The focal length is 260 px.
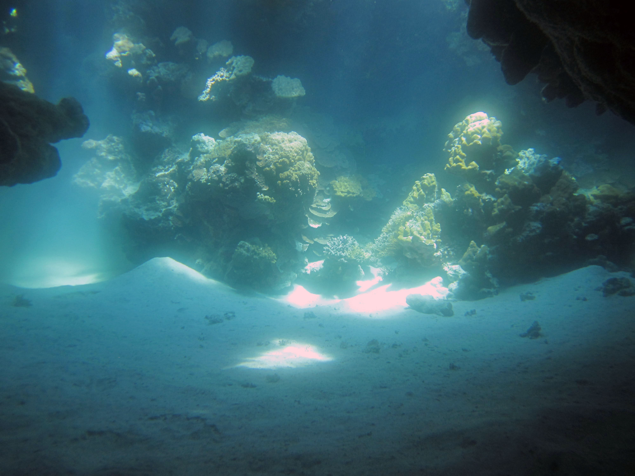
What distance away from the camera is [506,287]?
6.08 m

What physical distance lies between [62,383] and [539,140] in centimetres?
1281

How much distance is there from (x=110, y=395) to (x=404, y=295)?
589cm

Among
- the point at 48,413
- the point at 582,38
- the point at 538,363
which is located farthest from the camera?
the point at 538,363

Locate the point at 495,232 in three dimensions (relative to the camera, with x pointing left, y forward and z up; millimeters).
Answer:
(-4331, 6309, 127)

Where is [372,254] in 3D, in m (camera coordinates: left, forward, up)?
(-1.76, 8.23, -0.54)

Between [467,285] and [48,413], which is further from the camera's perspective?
[467,285]

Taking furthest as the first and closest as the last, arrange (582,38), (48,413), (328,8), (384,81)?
(384,81) > (328,8) > (48,413) > (582,38)

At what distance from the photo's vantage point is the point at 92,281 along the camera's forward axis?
931 cm

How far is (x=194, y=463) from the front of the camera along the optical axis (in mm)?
1785

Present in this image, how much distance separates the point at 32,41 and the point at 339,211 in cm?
1352

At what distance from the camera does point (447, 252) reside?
23.8 feet

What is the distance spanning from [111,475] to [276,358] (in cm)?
243

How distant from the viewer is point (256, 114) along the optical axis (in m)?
8.78

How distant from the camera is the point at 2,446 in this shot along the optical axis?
189cm

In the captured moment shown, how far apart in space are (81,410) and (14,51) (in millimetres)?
14130

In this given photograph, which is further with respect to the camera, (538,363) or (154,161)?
(154,161)

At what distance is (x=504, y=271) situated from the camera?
243 inches

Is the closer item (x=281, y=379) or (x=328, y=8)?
(x=281, y=379)

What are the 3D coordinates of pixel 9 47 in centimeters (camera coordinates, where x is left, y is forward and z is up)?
(1095, 920, 676)

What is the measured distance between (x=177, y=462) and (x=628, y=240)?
339 inches

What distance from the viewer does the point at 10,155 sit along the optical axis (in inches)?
131

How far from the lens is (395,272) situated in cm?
741
